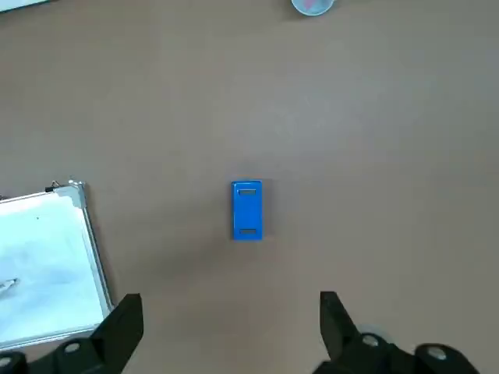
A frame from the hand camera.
How far left or right, up or down, and forward or back must the fingertips move to reach the blue eraser in centimetres? It needs 0 centimetres to the right, 0 centimetres up and 39 centimetres forward.
